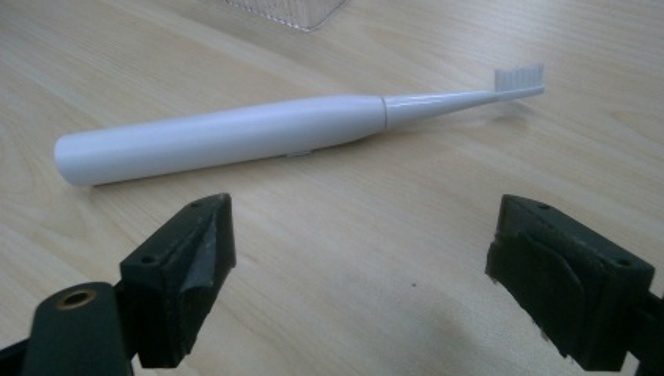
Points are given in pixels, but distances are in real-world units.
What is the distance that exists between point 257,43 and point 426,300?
185 mm

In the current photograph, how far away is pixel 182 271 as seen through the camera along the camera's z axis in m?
0.069

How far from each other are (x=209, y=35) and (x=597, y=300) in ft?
0.811

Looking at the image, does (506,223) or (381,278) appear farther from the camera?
(381,278)

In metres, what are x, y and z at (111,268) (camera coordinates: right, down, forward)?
(-0.095, 0.035, 0.147)

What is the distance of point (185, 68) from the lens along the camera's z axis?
214 mm

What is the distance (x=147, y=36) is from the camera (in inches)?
9.26

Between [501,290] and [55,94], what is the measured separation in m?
0.270

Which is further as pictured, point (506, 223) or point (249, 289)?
point (249, 289)

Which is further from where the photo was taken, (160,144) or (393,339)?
(160,144)

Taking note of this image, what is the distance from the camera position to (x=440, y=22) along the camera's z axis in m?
0.218

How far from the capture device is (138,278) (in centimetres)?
6.2

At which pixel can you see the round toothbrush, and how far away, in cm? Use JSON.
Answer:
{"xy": [237, 132], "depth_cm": 15.7}

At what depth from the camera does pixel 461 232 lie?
0.144m

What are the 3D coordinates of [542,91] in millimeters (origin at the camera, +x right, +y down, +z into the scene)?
(106, -48, 170)

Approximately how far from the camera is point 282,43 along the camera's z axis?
219 millimetres

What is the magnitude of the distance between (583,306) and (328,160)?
0.120m

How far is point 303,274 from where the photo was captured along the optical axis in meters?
0.139
